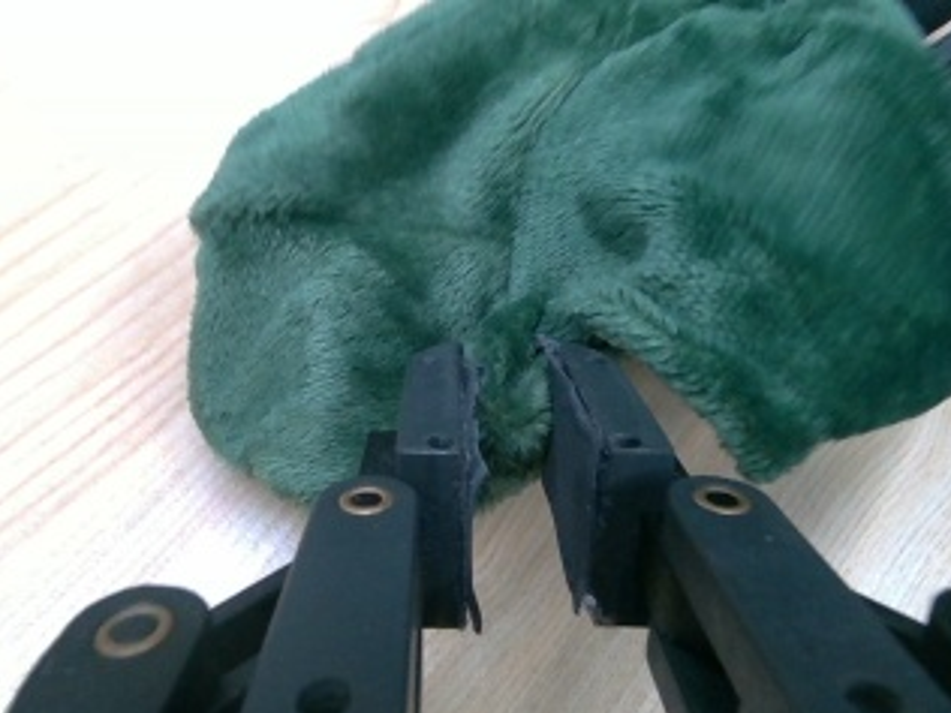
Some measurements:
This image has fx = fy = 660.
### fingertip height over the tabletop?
1.8 inches

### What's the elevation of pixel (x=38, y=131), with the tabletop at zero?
0.0 inches

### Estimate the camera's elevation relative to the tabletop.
5.9 inches

